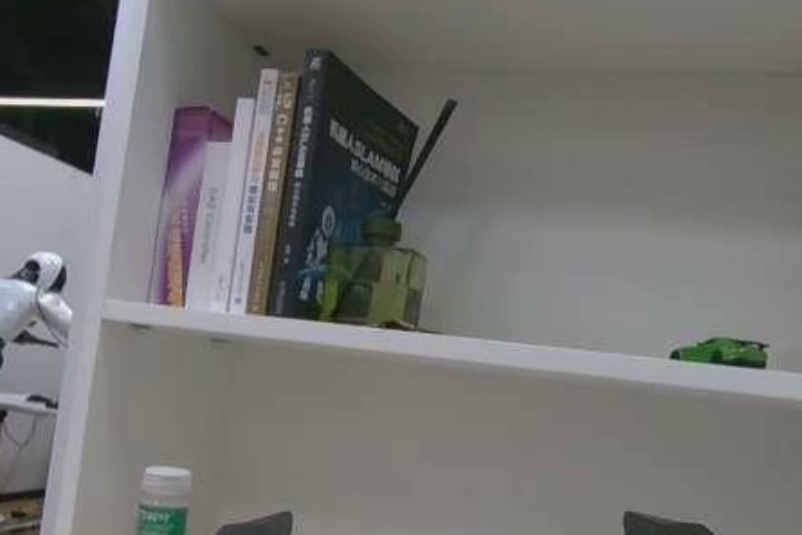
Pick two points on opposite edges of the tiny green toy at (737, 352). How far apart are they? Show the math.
Physical span ≈ 5.8 cm
Opposite edges: (686, 347), (767, 355)
Span in pixels = √((767 − 686)² + (355 − 347)²) = 81 px
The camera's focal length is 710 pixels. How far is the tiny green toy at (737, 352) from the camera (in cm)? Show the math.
Distance = focal length × physical span / span in pixels = 710 × 5.8 / 81 = 50.8 cm
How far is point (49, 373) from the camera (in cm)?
434.1
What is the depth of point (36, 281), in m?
3.064
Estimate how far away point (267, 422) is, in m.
0.852
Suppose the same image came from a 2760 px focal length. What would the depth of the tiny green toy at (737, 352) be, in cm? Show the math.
Distance = focal length × physical span / span in pixels = 2760 × 5.8 / 81 = 197.6 cm
